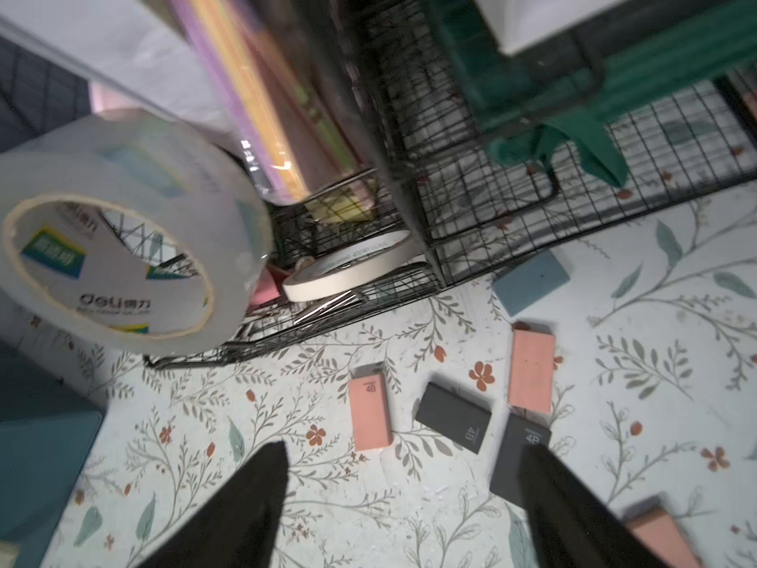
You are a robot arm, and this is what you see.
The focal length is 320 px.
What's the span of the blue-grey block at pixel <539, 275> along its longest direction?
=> 4.5 centimeters
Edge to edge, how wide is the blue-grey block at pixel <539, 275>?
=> 2.5 centimeters
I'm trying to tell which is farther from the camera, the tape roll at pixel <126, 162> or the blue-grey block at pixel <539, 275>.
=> The blue-grey block
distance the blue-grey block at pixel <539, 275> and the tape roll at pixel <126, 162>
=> 22.2 centimeters
